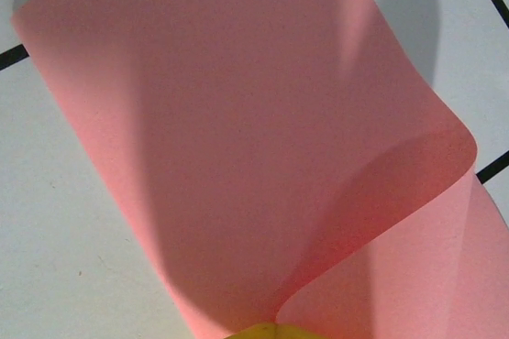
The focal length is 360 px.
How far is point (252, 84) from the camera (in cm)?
10.5
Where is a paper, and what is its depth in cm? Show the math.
Pixel: (281, 161)
Edges: (168, 287), (456, 118)
Size in pixels = √((456 - 168)² + (287 - 118)²) = 334 px
Actual size ≈ 10.1 cm
Distance = focal length · actual size / size in pixels = 360 · 10.1 / 334 = 10.9 cm
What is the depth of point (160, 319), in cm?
9.7
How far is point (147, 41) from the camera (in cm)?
10.1
